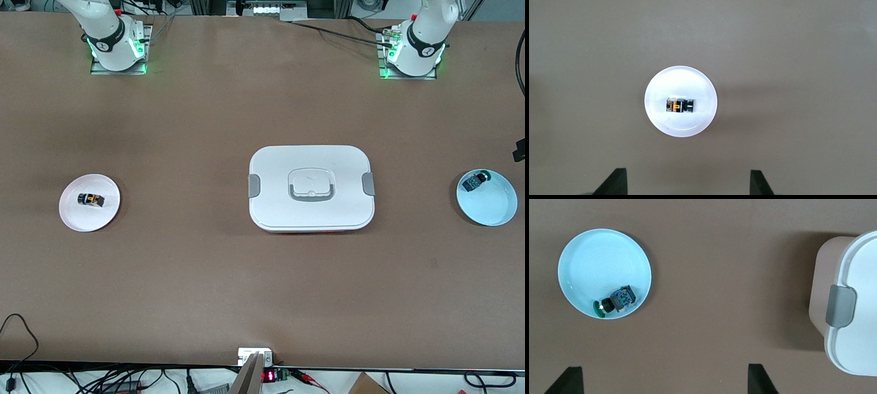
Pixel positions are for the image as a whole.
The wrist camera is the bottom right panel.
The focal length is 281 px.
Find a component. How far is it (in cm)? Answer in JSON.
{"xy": [618, 301], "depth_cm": 54.8}
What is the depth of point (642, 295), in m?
0.56
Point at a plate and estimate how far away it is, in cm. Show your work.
Position in the image: (596, 262)
Edge pixels: (571, 240), (638, 307)
Size in pixels = √((638 - 571)² + (307 - 240)²) = 95 px
Physical size ≈ 18.6 cm
Depth = focal length × physical size / size in pixels = 281 × 18.6 / 95 = 55.0 cm
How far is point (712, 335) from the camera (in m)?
0.59
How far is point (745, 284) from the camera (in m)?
0.57
